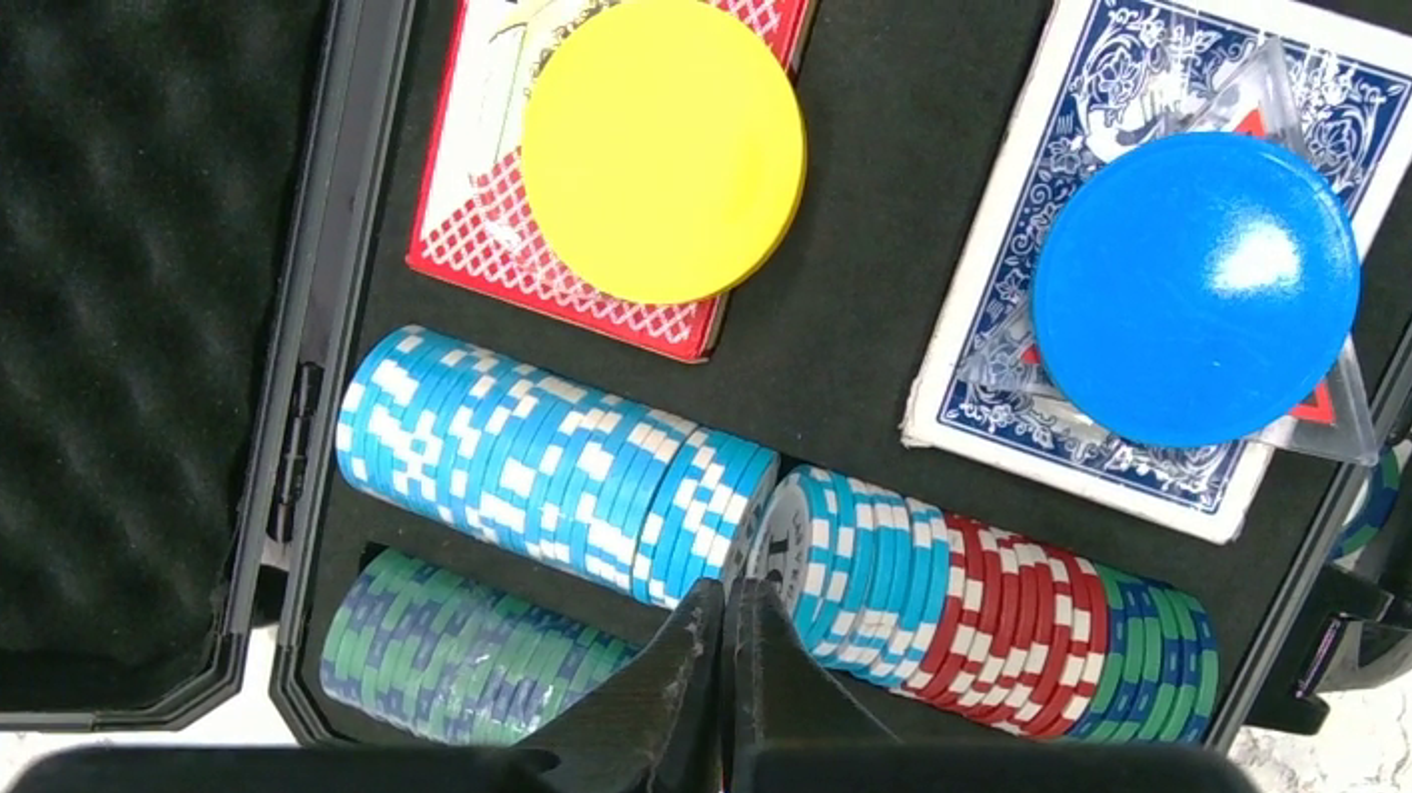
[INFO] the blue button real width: 0.05 m.
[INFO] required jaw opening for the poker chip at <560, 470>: 0.04 m.
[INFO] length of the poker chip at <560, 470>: 0.09 m.
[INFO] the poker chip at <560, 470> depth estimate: 0.17 m.
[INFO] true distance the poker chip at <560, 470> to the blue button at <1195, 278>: 0.12 m.
